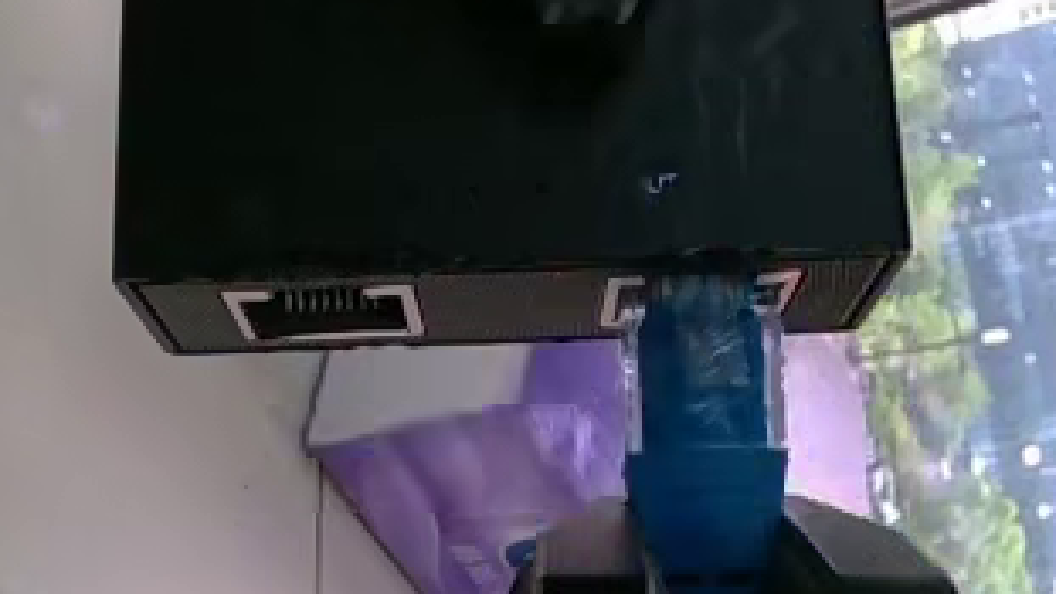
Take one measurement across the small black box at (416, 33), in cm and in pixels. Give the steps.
Actual span ≈ 5.7 cm
Endpoints: (122, 44), (886, 18)
Span in the image = sqrt((886 - 122)^2 + (44 - 18)^2) = 764 px
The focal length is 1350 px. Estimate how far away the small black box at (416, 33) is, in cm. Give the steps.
Depth = focal length * actual span / span in the image = 1350 * 5.7 / 764 = 10.1 cm
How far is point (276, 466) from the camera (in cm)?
33.8
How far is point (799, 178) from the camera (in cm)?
9.6
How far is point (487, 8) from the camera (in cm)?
10.0
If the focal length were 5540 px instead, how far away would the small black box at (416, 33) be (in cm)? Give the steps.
Depth = focal length * actual span / span in the image = 5540 * 5.7 / 764 = 41.3 cm
